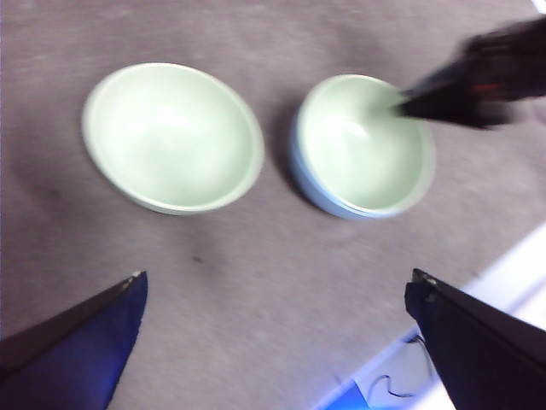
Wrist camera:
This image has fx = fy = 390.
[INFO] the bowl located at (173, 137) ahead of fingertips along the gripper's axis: 256 millimeters
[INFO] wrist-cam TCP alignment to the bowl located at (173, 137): 101 millimeters to the left, then 3 millimeters up
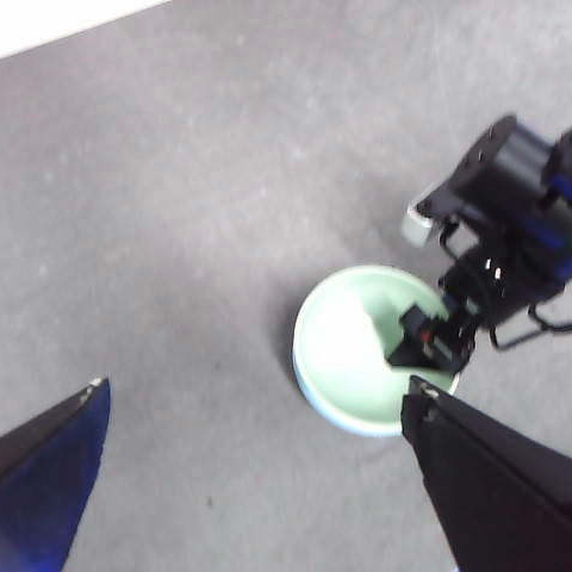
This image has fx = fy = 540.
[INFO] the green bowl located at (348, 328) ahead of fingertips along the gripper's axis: 367 millimeters
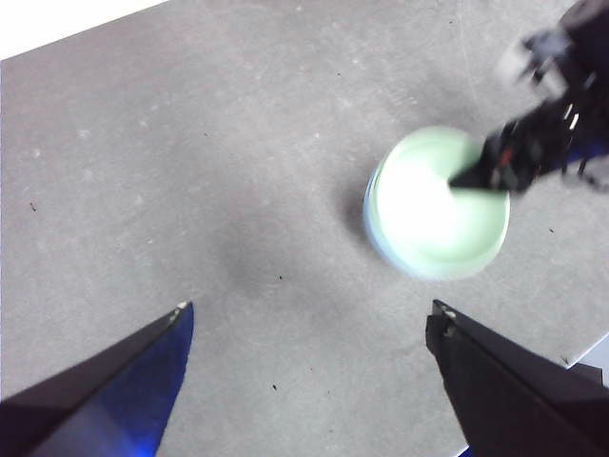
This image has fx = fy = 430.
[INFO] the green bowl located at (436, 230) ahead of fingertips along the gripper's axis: 299 millimeters
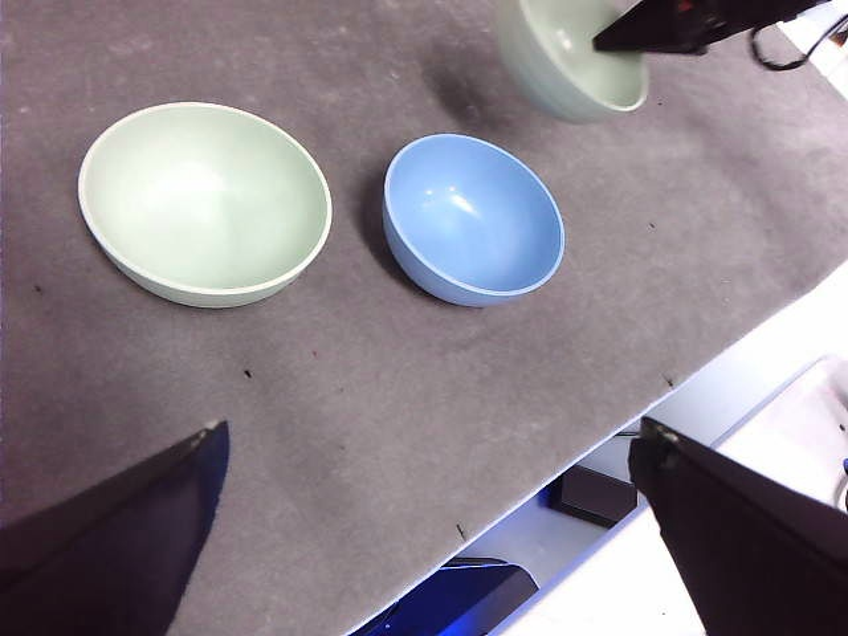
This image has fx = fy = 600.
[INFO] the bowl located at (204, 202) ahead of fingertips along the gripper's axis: 290 millimeters
